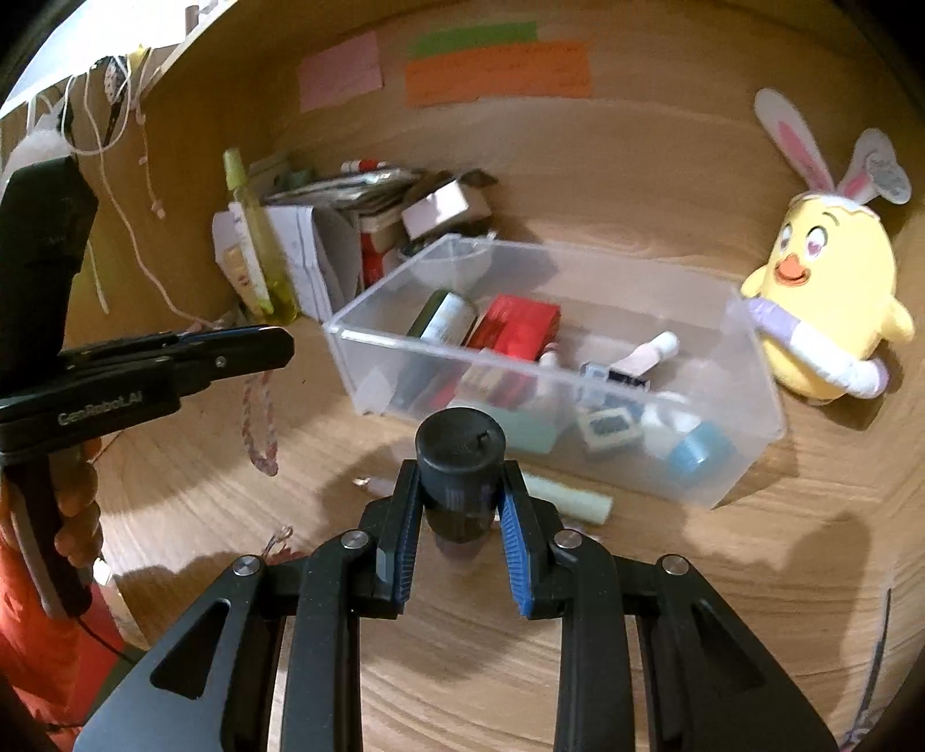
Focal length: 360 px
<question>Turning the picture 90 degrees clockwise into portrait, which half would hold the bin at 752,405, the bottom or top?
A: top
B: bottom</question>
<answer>B</answer>
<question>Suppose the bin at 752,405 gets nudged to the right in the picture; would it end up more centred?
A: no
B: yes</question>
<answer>A</answer>
